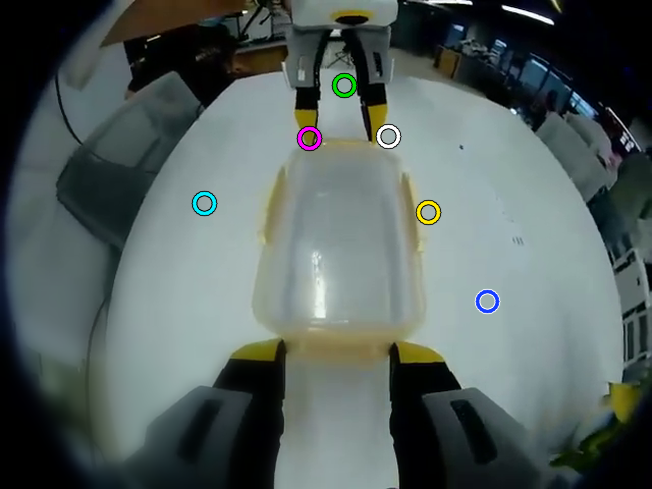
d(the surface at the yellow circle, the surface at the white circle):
0.174 meters
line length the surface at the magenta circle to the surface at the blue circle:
0.263 meters
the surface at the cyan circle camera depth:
0.256 meters
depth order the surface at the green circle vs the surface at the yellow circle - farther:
the surface at the green circle
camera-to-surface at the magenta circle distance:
0.192 meters
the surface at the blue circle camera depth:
0.198 meters
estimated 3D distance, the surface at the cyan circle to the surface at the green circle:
0.487 meters
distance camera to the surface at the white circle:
0.334 meters
